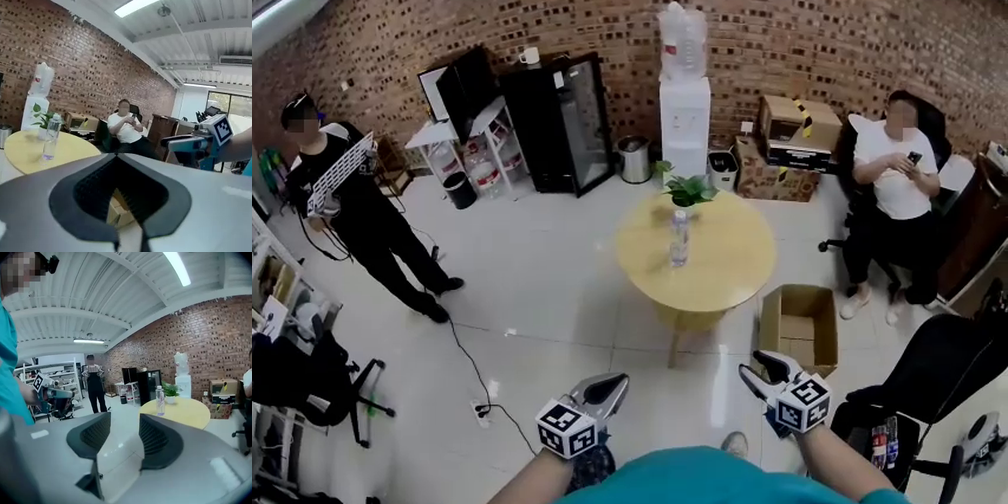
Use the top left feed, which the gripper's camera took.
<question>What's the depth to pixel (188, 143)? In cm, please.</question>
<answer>Pixel (188, 143) sits about 30 centimeters away.</answer>
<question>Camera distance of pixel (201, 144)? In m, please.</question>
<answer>0.30 meters or so.</answer>
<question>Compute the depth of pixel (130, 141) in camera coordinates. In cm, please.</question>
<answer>About 226 centimeters.</answer>
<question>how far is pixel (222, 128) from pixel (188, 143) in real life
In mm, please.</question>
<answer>Straight line: 125 millimeters.</answer>
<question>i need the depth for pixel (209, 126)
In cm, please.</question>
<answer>31 centimeters.</answer>
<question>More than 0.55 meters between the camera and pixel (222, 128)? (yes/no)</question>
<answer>No</answer>
